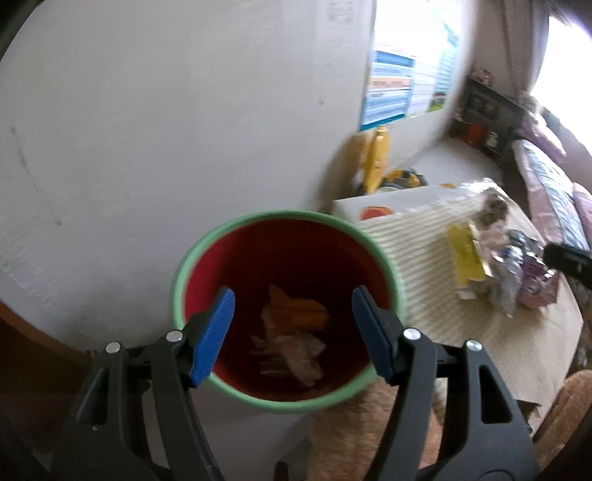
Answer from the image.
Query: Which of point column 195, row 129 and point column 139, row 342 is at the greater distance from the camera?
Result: Point column 139, row 342.
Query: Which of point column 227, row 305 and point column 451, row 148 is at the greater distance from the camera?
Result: Point column 451, row 148.
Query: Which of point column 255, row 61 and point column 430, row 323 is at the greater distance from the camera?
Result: Point column 255, row 61.
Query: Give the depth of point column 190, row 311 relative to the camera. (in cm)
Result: 22.2 centimetres.
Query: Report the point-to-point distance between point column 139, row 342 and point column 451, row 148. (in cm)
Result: 242.3 centimetres.
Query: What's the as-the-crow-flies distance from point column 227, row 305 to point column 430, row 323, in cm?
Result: 24.0 centimetres.
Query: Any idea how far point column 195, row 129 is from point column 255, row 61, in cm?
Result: 15.5 centimetres.
